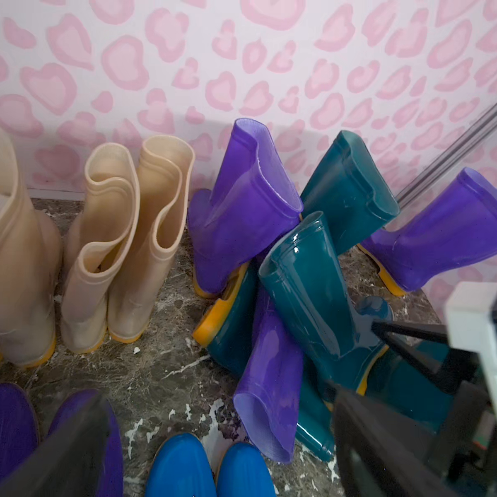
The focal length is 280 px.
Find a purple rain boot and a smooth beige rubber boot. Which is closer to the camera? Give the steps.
Purple rain boot: at (469, 225), depth ≈ 51.6 cm
Smooth beige rubber boot: at (166, 152), depth ≈ 30.7 cm
Compare the depths: 30.7 < 51.6
Answer: smooth beige rubber boot
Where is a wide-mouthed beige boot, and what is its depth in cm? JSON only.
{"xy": [110, 177], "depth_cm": 27.2}
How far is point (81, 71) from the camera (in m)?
0.41
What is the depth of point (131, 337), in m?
0.42
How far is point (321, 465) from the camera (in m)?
0.43
